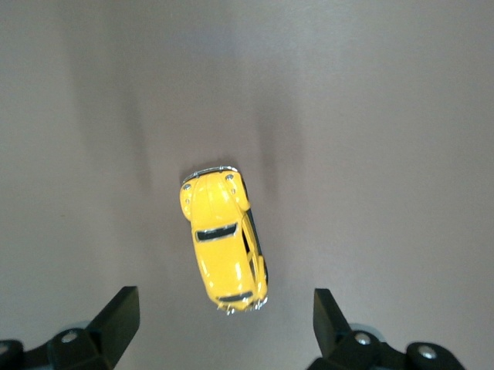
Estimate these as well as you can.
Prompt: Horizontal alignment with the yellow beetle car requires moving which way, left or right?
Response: From the hand's current position, the yellow beetle car is to the left.

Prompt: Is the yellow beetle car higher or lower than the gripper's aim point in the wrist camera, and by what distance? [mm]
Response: Aligning the fingers with the yellow beetle car, as seen in the wrist camera, takes a vertical move of 44 millimeters up.

